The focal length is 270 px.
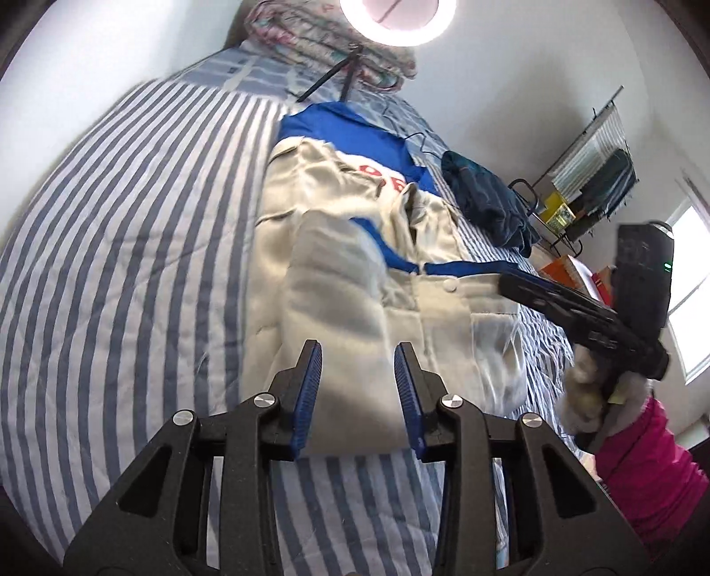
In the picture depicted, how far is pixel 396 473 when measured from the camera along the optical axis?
186mm

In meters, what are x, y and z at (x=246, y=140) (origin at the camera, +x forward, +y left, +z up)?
(0.342, 0.161, 0.209)

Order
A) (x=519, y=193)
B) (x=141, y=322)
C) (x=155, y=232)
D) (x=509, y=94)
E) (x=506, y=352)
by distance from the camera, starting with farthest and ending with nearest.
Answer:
(x=519, y=193), (x=509, y=94), (x=506, y=352), (x=155, y=232), (x=141, y=322)

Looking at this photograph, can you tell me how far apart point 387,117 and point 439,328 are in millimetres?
889

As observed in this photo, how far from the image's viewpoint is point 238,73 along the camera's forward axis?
0.550 meters

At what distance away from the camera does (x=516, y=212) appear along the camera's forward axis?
2.030ft

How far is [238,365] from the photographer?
182mm

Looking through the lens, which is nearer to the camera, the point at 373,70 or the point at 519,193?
the point at 373,70

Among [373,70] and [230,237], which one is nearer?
[230,237]

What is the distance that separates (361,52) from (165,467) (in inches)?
27.87

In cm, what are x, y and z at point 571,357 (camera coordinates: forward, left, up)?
(46.1, -49.4, -17.2)

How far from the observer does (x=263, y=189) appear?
278mm

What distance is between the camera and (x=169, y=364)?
15.3cm

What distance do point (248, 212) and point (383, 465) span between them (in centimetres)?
27.6

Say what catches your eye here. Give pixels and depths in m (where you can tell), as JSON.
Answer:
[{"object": "striped bed", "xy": [124, 248], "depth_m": 0.170}, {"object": "pink sleeve", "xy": [653, 452]}, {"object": "clothes rack", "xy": [590, 176]}]

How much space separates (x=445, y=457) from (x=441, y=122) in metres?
2.190

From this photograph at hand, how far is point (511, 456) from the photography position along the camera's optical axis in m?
0.060

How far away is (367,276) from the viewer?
20.6cm
